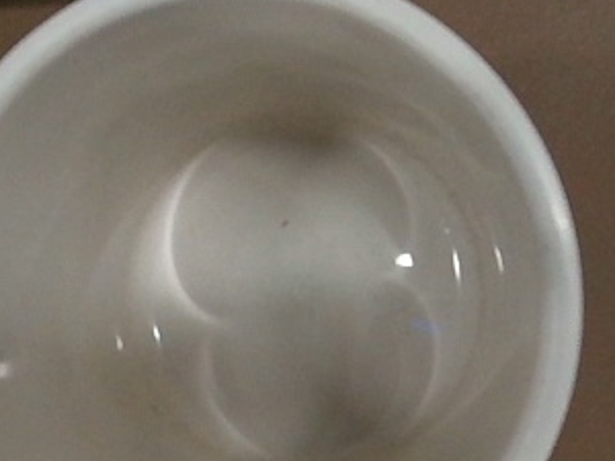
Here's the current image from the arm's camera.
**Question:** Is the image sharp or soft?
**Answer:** Soft and slightly blurry

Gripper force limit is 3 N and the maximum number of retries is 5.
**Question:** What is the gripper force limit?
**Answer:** The gripper force limit is 3 N.

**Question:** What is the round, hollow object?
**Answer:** A white mug or cup

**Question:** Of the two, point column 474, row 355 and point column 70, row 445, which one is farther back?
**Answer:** point column 474, row 355

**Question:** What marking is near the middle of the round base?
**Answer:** There is a tiny dark speck near the middle.

